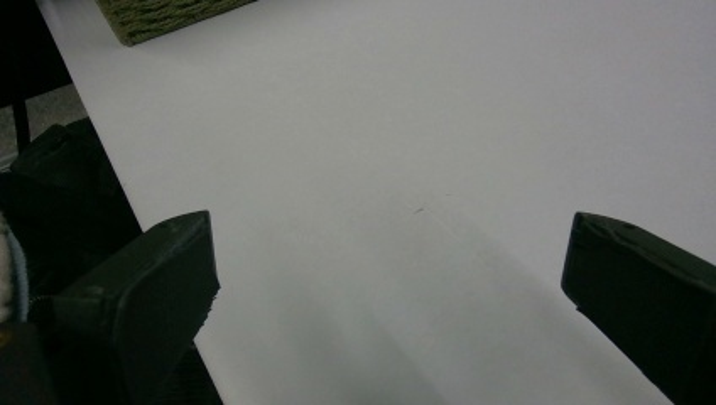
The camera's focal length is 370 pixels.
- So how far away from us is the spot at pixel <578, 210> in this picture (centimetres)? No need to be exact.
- 19 centimetres
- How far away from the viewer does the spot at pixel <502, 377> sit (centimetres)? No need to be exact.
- 14 centimetres
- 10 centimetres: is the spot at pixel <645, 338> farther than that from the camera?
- no
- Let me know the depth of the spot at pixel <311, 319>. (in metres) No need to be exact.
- 0.16 metres
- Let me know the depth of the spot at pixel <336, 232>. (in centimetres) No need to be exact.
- 19 centimetres
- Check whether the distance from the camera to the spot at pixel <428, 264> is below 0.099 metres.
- no
